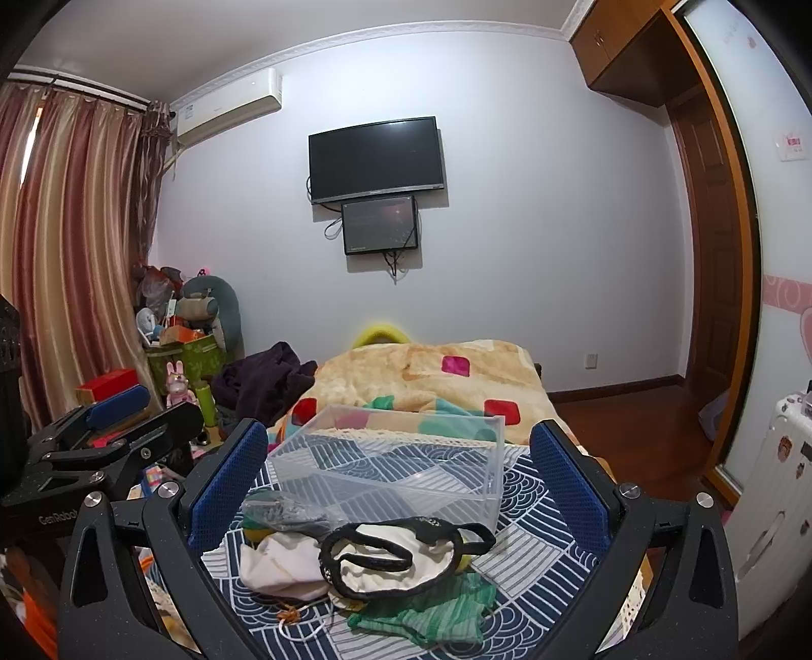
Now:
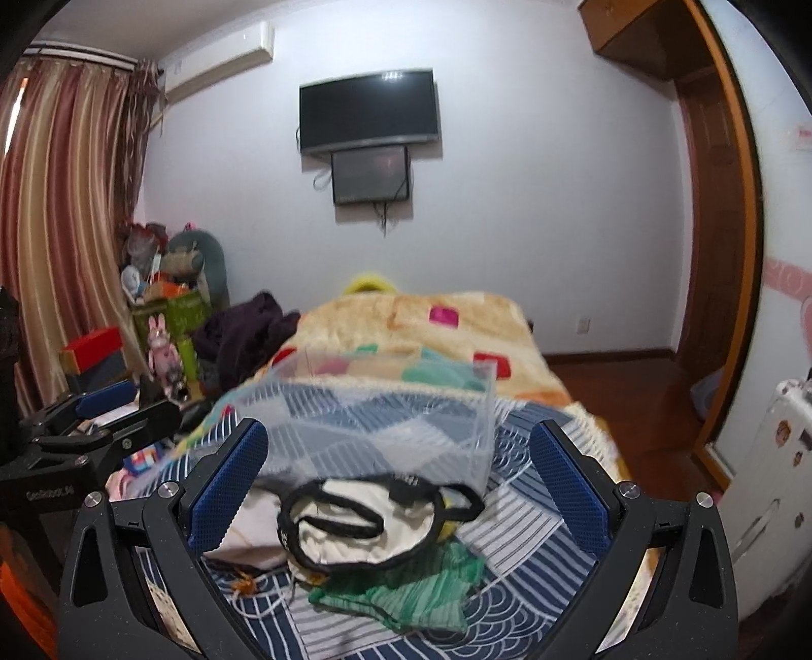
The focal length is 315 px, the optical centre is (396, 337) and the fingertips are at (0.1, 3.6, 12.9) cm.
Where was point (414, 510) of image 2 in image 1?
[437, 547]
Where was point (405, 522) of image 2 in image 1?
[429, 557]
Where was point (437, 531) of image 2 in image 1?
[456, 563]
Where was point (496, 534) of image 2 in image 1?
[506, 565]
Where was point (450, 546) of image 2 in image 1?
[467, 575]
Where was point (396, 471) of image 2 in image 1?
[419, 515]
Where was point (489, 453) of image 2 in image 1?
[500, 496]
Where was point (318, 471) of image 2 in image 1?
[349, 516]
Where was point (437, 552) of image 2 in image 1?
[456, 580]
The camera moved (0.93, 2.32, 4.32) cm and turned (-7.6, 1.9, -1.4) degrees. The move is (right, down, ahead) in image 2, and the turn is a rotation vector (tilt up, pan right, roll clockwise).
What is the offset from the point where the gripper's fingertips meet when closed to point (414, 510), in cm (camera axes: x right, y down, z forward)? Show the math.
Match in image 1: (437, 547)
Lens distortion: too large to triangulate
Estimated depth ≈ 18.5 cm
Right of the camera ≈ 1.2 cm
Down from the camera ≈ 11.5 cm
Offset = (right, down, depth) - fingertips = (1.2, 11.5, 18.5) - (0.1, 3.6, 12.9) = (1.1, 7.9, 5.6) cm
Between the fingers? no
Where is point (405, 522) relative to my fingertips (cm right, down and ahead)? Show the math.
Match in image 1: (429, 557)
Lens distortion: too large to triangulate
Estimated depth ≈ 18.3 cm
Right of the camera ≈ 0.6 cm
Down from the camera ≈ 12.3 cm
Offset = (right, down, depth) - fingertips = (0.6, 12.3, 18.3) - (0.1, 3.6, 12.9) = (0.5, 8.7, 5.4) cm
Between the fingers? no
